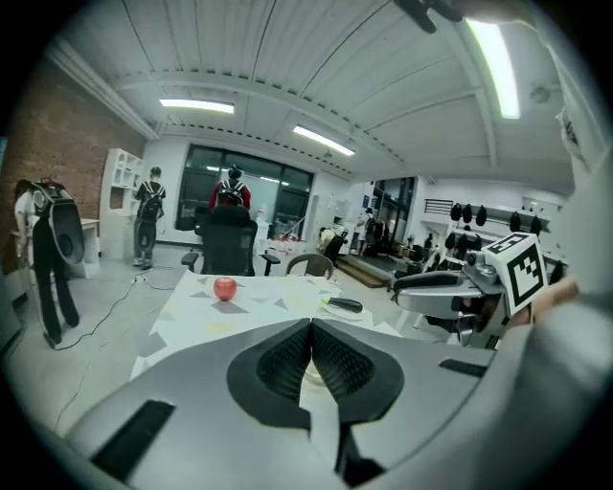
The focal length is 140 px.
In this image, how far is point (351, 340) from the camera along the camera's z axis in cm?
7.2

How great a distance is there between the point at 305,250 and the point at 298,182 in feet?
6.594

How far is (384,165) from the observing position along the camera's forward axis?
3008 millimetres

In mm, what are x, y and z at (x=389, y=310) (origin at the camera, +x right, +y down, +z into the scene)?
(1280, 1010, 2029)

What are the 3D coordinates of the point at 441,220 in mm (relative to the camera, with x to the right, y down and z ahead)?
(4349, -884, 3753)

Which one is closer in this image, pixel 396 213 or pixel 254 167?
pixel 254 167

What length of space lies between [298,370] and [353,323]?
43.8 centimetres

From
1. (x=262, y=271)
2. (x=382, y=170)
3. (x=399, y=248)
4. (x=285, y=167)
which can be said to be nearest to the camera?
(x=262, y=271)

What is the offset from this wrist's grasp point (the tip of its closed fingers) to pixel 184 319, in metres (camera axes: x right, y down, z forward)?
(-0.347, 0.143, 0.188)

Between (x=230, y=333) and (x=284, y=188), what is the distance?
4111mm

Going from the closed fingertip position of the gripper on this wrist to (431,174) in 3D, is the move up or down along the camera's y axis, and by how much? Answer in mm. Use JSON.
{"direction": "up", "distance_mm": 1553}

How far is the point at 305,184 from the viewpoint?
4.131 meters

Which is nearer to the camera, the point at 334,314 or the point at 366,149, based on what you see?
the point at 334,314

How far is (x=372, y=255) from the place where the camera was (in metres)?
4.588

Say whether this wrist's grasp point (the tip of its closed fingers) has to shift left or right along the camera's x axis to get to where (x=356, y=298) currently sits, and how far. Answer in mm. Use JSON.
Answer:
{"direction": "right", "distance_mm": 803}

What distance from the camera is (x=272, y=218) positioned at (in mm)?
3937

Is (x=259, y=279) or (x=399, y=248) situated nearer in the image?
(x=259, y=279)

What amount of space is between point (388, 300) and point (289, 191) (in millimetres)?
3638

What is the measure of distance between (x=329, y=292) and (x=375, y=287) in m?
2.596

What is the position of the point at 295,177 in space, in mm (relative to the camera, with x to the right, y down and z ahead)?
(-391, -2043, 3973)

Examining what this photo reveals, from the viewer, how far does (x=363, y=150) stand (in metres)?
2.699

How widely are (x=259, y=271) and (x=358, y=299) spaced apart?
71.63 inches

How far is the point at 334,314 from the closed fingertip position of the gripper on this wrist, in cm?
42.7

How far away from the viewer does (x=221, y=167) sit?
10.318 ft

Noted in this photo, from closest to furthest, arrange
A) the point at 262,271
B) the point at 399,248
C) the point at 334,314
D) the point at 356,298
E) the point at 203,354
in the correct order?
the point at 203,354 < the point at 334,314 < the point at 356,298 < the point at 262,271 < the point at 399,248

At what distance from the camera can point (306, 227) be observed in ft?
13.672

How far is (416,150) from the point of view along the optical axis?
6.947 feet
